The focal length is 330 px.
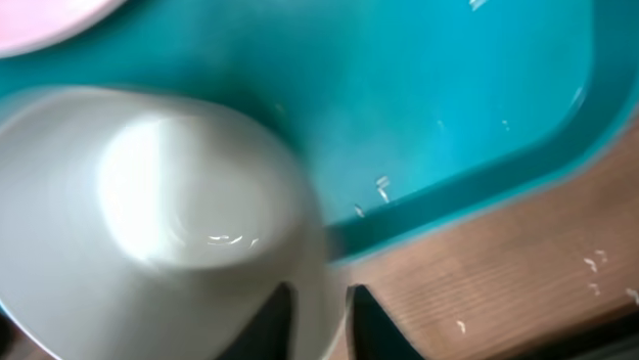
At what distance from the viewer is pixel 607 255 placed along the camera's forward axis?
0.20 m

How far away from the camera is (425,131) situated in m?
0.15

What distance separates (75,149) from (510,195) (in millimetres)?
194

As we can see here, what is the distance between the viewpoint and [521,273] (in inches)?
7.94

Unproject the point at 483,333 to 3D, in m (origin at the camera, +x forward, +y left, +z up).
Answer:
(0.219, -0.110, -0.103)

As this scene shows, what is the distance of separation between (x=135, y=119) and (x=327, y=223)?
98 mm

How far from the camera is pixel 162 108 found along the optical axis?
0.14 metres

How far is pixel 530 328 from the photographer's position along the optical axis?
222mm

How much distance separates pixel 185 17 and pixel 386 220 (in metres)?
0.12

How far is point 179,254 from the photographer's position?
162 millimetres

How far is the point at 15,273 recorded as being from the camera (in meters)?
0.13

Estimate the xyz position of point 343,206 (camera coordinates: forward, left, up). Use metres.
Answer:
(0.167, -0.012, -0.013)

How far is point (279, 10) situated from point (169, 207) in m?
0.10

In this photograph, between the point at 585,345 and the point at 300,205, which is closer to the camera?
the point at 300,205

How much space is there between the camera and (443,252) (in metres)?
0.19

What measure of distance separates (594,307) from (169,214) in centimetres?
27.4

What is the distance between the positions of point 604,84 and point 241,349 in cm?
18.7

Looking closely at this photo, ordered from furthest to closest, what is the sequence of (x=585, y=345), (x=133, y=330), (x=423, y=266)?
1. (x=585, y=345)
2. (x=423, y=266)
3. (x=133, y=330)

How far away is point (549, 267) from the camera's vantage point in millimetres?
202

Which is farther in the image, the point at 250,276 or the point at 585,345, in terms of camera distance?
the point at 585,345

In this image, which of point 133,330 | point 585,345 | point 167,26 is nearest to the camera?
point 167,26

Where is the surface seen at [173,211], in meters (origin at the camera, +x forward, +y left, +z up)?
(0.155, 0.068, -0.015)
